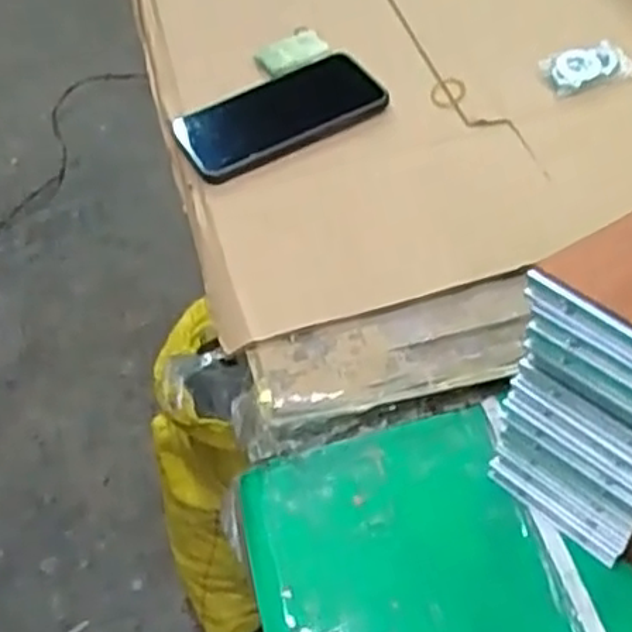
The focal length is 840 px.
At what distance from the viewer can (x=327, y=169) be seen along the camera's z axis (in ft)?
2.112

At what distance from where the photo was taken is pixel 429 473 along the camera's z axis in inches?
18.98

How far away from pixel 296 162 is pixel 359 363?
0.637ft

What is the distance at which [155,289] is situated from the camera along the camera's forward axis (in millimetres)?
1505

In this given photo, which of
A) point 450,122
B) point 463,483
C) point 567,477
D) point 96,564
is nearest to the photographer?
point 567,477

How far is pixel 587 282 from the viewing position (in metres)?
0.345

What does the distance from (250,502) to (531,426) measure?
165 millimetres

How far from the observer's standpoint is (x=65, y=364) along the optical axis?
1.400 metres

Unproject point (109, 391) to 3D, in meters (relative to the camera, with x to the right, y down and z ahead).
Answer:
(-0.332, 0.120, 1.372)

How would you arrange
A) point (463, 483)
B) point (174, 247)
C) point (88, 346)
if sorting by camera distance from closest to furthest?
point (463, 483)
point (88, 346)
point (174, 247)

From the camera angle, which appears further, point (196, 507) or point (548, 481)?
point (196, 507)

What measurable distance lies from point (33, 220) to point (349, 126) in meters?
1.147

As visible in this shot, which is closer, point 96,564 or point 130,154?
point 96,564

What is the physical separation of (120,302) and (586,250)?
4.057 feet

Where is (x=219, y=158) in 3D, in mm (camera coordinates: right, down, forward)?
(-73, -120, 636)

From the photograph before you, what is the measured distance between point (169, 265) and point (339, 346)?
1.052 metres

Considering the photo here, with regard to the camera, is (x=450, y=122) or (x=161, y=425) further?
(x=161, y=425)

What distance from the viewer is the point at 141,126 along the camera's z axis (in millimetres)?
1702

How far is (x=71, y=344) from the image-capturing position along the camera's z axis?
1.425 m

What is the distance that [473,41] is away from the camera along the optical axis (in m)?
1.050

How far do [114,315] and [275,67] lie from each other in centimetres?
85.2

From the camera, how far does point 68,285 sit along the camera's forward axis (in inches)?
61.13

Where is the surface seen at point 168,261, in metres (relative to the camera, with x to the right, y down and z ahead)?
(-0.272, -0.101, 1.560)
